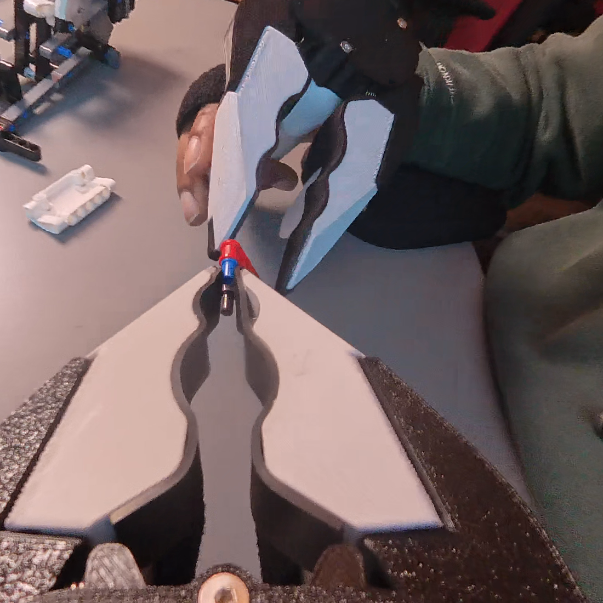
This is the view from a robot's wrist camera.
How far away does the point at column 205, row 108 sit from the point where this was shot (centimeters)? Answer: 19.2 centimeters.
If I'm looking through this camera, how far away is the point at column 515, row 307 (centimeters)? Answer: 31.0 centimeters.
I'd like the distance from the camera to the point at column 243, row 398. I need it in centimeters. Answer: 22.2 centimeters.
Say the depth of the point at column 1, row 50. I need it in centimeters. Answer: 32.7 centimeters.
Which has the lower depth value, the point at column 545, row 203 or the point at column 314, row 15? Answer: The point at column 314, row 15.
